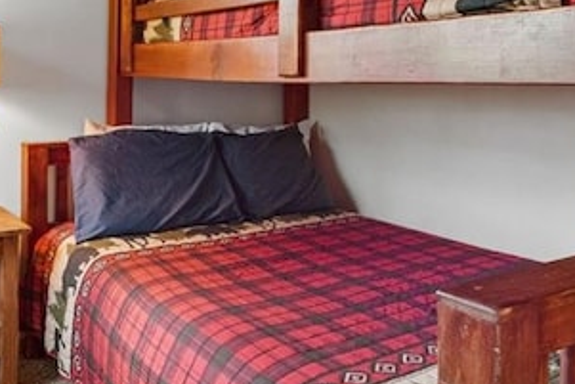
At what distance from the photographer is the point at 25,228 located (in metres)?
2.14

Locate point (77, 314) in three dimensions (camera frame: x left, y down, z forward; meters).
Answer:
(0.70, 0.41, 2.04)

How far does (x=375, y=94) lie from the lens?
3.12 metres

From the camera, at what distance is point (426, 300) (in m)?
1.87

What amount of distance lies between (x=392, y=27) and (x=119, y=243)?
3.94ft

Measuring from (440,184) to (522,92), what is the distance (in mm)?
514

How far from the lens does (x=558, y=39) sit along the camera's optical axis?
4.13 ft

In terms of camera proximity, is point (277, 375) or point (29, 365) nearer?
point (277, 375)

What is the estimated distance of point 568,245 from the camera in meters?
2.56

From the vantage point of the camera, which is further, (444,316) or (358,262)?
(358,262)

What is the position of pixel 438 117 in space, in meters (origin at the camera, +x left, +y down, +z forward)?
(-0.63, -0.33, 2.88)

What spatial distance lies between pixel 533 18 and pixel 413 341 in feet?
2.46

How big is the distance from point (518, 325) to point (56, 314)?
5.76 ft

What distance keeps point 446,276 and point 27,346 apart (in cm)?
162

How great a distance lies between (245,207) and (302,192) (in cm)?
32

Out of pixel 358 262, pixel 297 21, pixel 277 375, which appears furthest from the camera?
pixel 358 262

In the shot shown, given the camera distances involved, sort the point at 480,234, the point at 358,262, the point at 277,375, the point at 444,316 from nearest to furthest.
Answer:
the point at 444,316 → the point at 277,375 → the point at 358,262 → the point at 480,234

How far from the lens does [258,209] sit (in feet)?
8.73

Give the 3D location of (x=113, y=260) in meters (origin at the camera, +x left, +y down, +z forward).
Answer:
(0.58, 0.23, 2.05)

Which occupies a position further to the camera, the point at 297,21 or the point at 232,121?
the point at 232,121

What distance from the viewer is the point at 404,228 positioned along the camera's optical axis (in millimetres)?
2811

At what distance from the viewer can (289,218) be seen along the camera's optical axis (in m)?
2.71

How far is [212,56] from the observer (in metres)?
2.12
